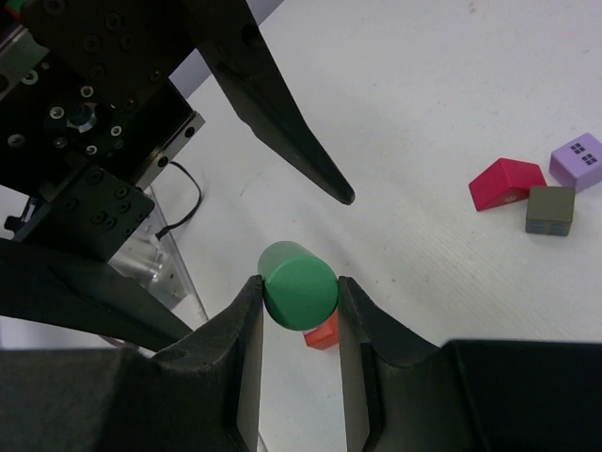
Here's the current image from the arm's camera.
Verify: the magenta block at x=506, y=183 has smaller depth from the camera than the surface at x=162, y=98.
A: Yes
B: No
B
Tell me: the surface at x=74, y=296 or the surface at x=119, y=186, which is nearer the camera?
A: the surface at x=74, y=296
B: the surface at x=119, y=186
A
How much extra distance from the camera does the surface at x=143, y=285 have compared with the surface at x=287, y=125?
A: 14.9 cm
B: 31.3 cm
B
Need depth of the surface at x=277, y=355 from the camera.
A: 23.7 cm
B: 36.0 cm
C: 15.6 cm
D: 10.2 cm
B
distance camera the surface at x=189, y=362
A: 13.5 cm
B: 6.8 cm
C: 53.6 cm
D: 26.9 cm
B
